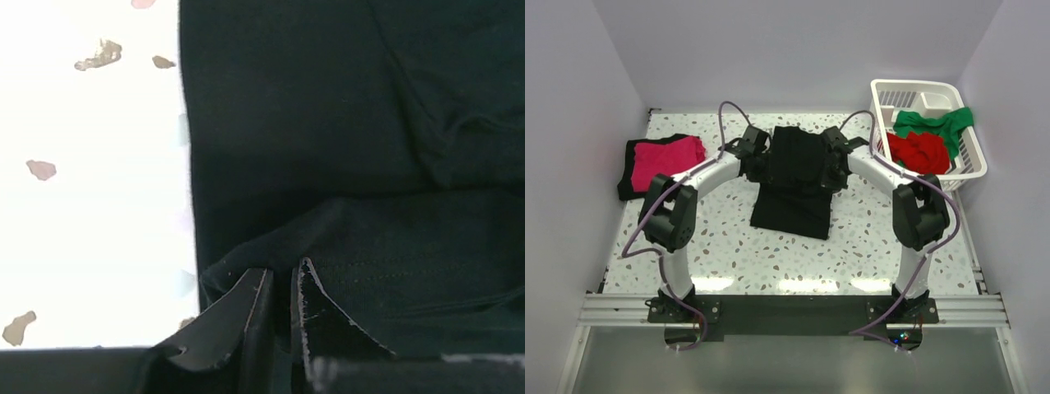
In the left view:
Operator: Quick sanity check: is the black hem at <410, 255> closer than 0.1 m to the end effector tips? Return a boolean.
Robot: true
